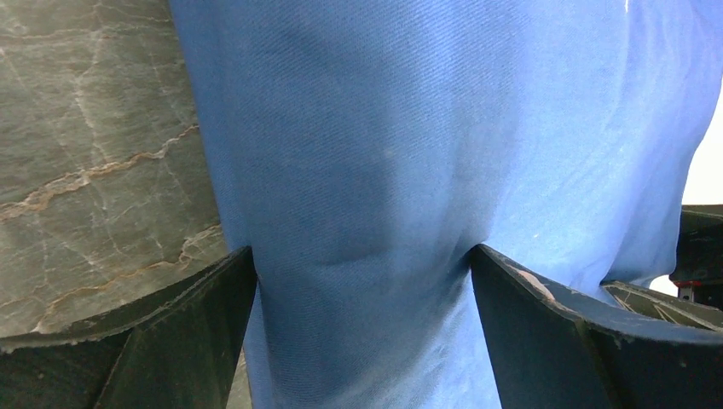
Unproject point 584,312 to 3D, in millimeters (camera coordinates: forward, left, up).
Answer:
(79, -47, -23)

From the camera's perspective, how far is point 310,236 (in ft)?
0.363

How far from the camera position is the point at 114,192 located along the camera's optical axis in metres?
0.120

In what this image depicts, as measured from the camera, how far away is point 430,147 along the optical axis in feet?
0.360

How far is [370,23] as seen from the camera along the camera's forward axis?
0.287 ft

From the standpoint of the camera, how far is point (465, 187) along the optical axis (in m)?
0.126

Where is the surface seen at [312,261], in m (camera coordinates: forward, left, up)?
(0.114, 0.017, -0.017)

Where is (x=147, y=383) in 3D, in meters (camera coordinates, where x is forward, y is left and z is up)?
(0.074, 0.045, -0.036)

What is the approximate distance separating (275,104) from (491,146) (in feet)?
0.244

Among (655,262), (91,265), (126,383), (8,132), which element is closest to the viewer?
(126,383)

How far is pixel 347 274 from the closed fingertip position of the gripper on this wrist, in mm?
33

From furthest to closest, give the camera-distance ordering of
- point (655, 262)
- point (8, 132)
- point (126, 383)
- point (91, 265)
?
point (655, 262) → point (91, 265) → point (8, 132) → point (126, 383)

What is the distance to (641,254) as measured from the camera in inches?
11.92

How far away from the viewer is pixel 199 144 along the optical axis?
0.133 m

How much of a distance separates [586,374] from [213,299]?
9.4 centimetres

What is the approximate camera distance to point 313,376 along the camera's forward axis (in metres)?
0.130

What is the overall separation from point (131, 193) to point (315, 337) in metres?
0.079

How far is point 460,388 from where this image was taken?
18.0 cm

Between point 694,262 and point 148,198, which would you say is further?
point 694,262

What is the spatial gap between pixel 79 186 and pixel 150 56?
0.151 ft

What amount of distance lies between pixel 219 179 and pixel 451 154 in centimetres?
7.6

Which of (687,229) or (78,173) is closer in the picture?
(78,173)

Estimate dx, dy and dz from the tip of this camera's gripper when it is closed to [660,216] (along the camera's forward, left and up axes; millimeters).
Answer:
(137, -232, 10)

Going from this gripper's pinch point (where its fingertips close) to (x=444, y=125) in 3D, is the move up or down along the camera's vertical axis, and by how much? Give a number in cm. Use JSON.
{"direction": "up", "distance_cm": 4.2}

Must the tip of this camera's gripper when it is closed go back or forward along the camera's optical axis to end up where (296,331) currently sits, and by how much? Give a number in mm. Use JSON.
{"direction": "back", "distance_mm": 25}

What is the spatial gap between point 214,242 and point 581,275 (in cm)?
23.8
